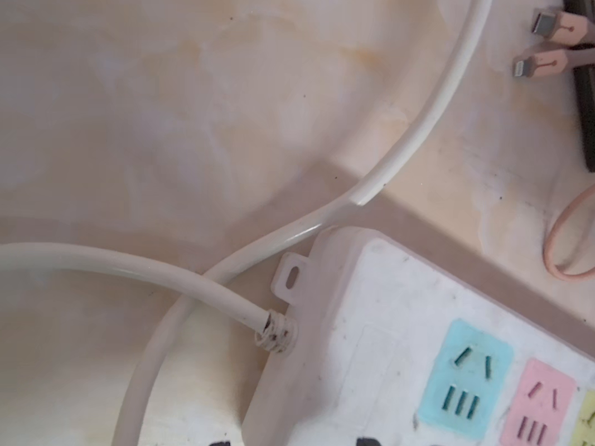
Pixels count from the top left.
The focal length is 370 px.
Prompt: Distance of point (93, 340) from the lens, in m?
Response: approximately 0.107 m

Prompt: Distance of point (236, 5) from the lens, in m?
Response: approximately 0.122 m

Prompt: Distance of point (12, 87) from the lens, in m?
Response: approximately 0.099 m

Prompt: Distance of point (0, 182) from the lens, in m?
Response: approximately 0.098 m

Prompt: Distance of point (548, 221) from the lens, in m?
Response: approximately 0.186 m

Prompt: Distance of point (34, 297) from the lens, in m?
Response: approximately 0.101 m

